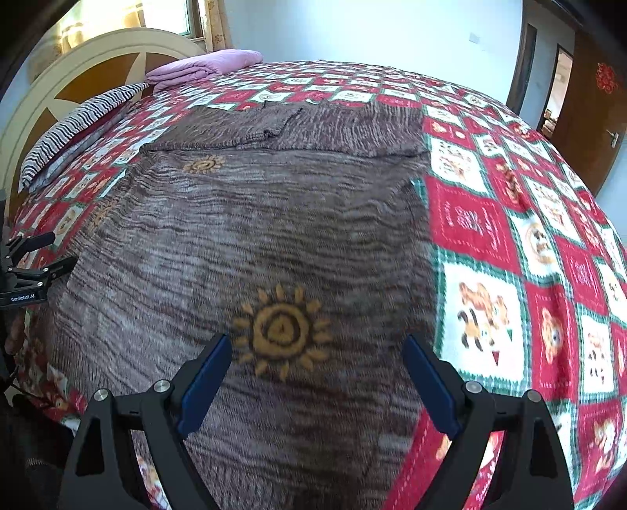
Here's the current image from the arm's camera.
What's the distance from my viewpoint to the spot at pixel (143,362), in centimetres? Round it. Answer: about 12 centimetres
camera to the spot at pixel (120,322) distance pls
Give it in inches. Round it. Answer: about 5 inches
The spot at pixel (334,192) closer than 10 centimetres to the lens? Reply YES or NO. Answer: NO
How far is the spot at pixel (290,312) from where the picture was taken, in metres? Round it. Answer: about 0.14 metres
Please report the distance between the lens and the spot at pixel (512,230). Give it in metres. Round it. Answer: about 0.17 metres
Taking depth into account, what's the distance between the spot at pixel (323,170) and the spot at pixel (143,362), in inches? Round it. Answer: about 9 inches
